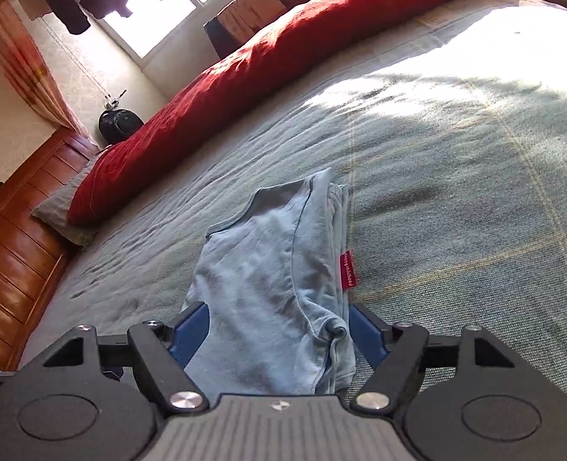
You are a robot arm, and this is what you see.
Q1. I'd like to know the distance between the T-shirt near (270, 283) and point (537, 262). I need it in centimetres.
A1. 18.9 centimetres

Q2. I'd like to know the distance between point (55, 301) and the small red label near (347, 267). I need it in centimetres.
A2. 119.7 centimetres

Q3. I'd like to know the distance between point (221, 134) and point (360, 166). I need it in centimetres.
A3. 58.7 centimetres

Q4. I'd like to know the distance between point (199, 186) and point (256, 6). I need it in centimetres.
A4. 147.8 centimetres

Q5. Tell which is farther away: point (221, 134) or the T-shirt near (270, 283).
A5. point (221, 134)

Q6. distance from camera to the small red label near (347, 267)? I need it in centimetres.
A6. 21.6 centimetres

